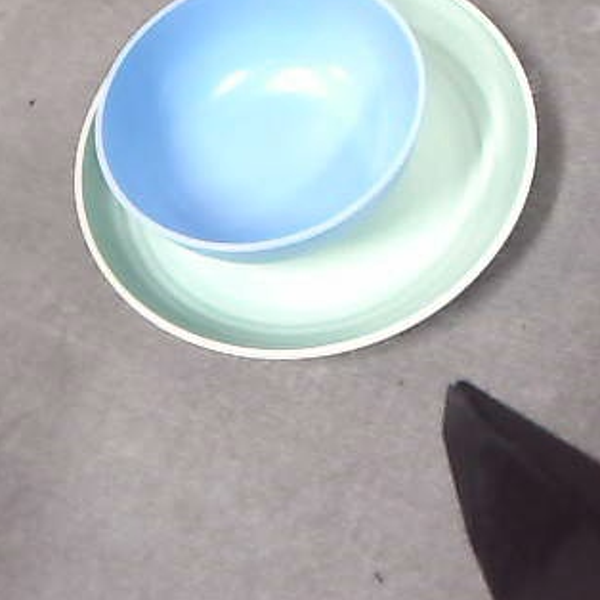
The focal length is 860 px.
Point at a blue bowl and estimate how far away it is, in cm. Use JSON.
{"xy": [264, 102], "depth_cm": 41.6}
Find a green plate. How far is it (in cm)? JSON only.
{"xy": [367, 279], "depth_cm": 35.8}
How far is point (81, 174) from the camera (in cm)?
39.7
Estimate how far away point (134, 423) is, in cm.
36.2
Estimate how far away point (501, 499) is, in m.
0.103
